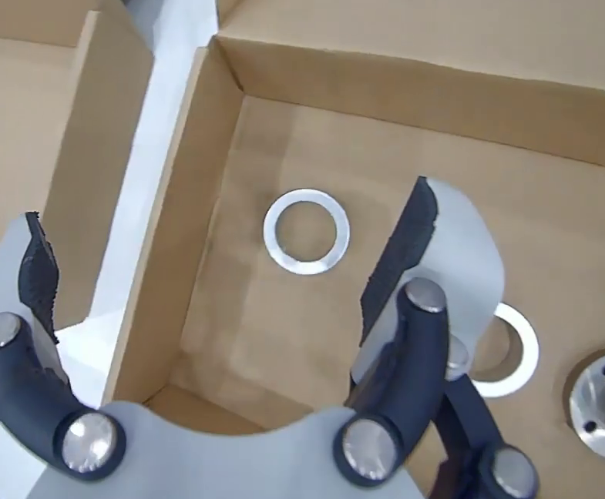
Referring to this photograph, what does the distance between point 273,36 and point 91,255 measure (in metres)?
0.192

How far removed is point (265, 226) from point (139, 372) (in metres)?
0.110

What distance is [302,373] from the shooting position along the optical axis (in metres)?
0.243

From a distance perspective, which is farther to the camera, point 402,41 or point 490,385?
point 490,385

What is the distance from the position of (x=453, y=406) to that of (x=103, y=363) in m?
0.255

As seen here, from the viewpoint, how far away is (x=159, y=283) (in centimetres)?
20.1

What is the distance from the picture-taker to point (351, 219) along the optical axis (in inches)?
9.16

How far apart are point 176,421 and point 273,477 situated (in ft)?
0.613

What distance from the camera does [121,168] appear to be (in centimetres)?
24.7

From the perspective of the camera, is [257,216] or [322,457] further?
[257,216]

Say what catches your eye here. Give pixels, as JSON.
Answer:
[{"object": "partly covered ring", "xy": [529, 356]}, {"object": "flat ring", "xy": [272, 232]}]

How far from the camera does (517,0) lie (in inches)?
7.05

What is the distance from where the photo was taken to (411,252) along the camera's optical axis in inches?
3.80

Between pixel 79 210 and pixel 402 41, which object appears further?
pixel 79 210

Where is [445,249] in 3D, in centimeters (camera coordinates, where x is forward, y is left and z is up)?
(9.3, -3.2, 0.0)

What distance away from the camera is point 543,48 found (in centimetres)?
16.1

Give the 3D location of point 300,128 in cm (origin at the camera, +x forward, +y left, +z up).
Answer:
(23.3, 0.3, 7.6)

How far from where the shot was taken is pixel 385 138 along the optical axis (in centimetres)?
22.6
